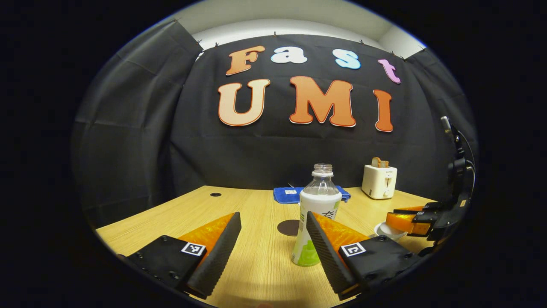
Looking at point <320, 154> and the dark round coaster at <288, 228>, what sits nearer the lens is the dark round coaster at <288, 228>.
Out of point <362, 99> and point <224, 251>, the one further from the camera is point <362, 99>.
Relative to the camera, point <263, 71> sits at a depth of 26.6in.
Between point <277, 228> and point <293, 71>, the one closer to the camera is point <277, 228>.
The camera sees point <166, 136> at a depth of 25.6in.
